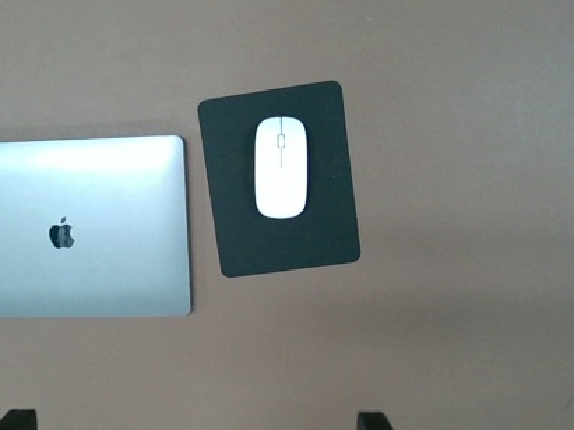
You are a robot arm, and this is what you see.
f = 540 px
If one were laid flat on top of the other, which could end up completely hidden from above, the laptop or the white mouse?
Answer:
the white mouse
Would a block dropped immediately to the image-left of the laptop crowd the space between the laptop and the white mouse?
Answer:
no
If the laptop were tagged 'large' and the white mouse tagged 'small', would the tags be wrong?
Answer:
no
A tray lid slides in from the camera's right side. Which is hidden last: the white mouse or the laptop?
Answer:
the laptop
